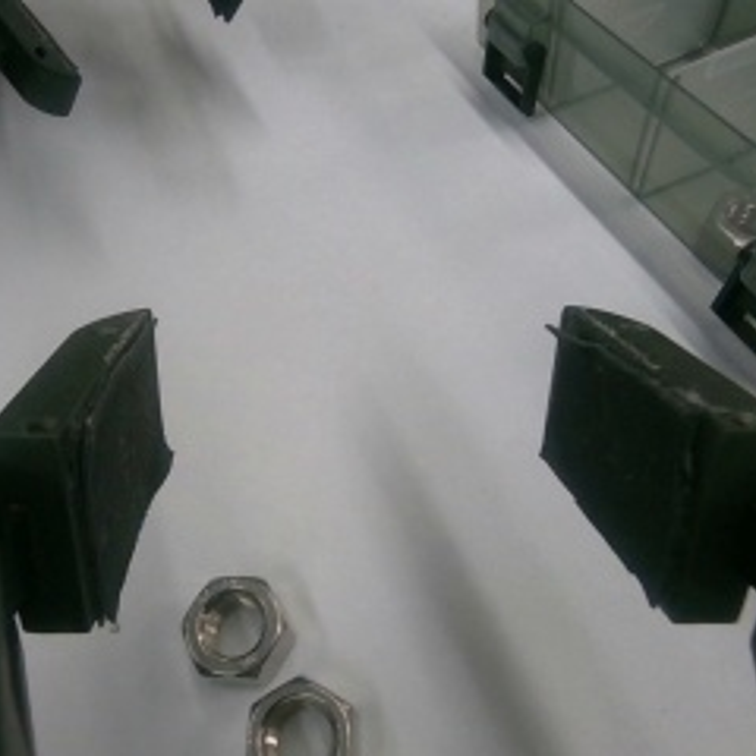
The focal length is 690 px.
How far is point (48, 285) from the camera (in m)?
0.23
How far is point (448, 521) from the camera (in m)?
0.16
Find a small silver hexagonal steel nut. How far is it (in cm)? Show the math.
Location: (231, 593)
Edge pixels: (184, 630), (291, 630)
Size in the image = 291 - 184 = 107 px
Actual size ≈ 2.3 cm
Depth = focal length · actual size / size in the image = 690 · 2.3 / 107 = 14.8 cm
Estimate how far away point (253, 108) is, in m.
0.26
